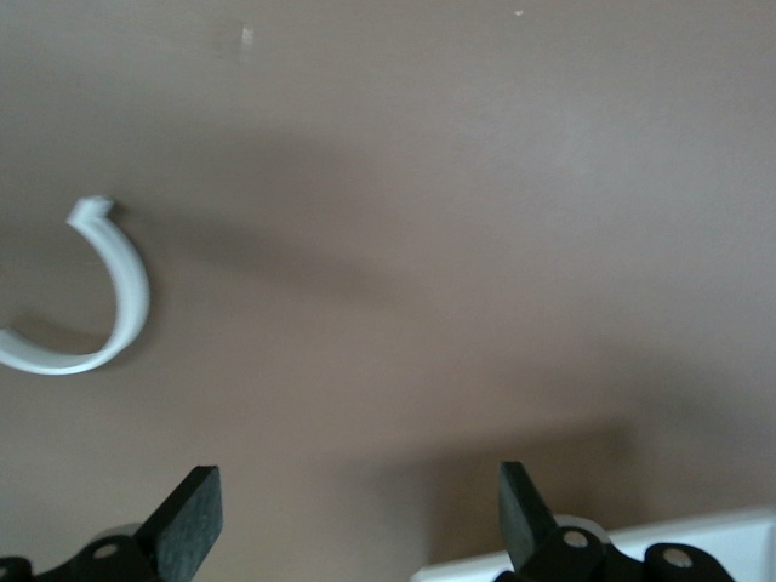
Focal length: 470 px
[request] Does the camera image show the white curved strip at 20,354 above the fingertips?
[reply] Yes.
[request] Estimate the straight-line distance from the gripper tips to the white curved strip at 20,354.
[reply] The white curved strip at 20,354 is 41.9 centimeters away.
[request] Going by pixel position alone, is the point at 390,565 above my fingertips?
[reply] No.
